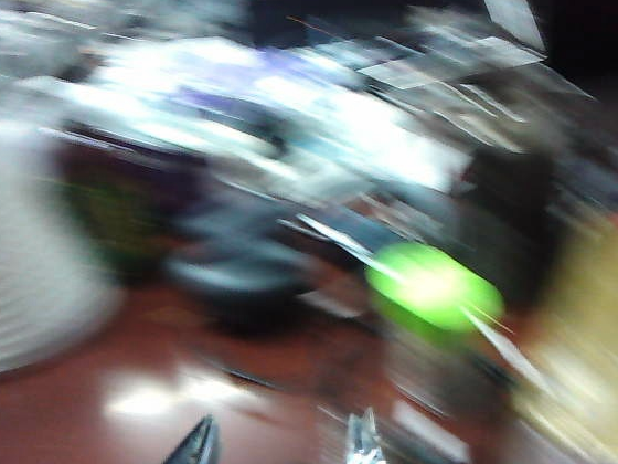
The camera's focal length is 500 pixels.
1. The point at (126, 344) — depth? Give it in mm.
Its depth is about 416 millimeters.
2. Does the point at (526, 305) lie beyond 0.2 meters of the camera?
yes
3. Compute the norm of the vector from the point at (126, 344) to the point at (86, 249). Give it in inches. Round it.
Around 4 inches, point to point.
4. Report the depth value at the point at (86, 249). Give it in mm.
It's about 448 millimeters away.
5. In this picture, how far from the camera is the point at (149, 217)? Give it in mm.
Somewhere near 456 millimeters.
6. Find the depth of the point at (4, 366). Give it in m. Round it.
Roughly 0.38 meters from the viewpoint.
